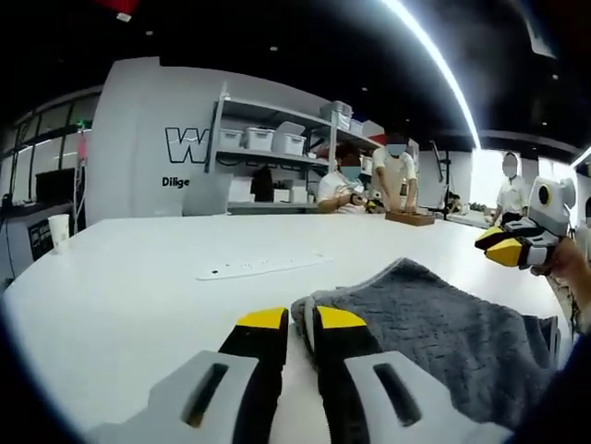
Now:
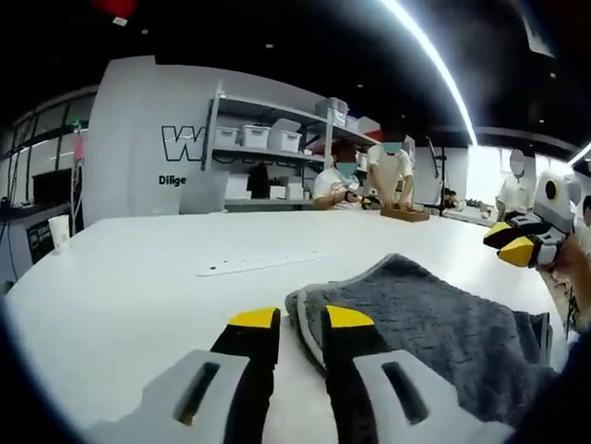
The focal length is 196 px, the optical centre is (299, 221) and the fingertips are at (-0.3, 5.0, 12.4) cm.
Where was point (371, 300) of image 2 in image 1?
[381, 307]
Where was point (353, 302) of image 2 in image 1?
[362, 309]
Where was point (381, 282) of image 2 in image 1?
[391, 288]
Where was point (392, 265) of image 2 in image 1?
[402, 269]
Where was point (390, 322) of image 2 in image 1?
[401, 330]
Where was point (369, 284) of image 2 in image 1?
[379, 290]
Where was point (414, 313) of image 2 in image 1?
[425, 320]
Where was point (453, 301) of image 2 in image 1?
[464, 306]
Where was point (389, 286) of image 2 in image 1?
[398, 291]
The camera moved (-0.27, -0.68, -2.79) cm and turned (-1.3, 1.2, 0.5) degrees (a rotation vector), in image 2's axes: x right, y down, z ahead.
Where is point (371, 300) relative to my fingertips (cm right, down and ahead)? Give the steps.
Same point in image 1: (381, 307)
Lens distortion: too large to triangulate
Estimated depth ≈ 21.9 cm
Right of the camera ≈ 9.1 cm
Down from the camera ≈ 9.9 cm
From the fingertips = (right, down, depth) - fingertips = (9.1, 9.9, 21.9) - (-0.3, 5.0, 12.4) = (9.4, 4.9, 9.5) cm
Between the fingers? no
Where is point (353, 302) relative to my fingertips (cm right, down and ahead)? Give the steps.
Same point in image 1: (362, 309)
Lens distortion: too large to triangulate
Estimated depth ≈ 21.3 cm
Right of the camera ≈ 6.5 cm
Down from the camera ≈ 9.7 cm
From the fingertips = (right, down, depth) - fingertips = (6.5, 9.7, 21.3) - (-0.3, 5.0, 12.4) = (6.8, 4.7, 8.9) cm
Between the fingers? no
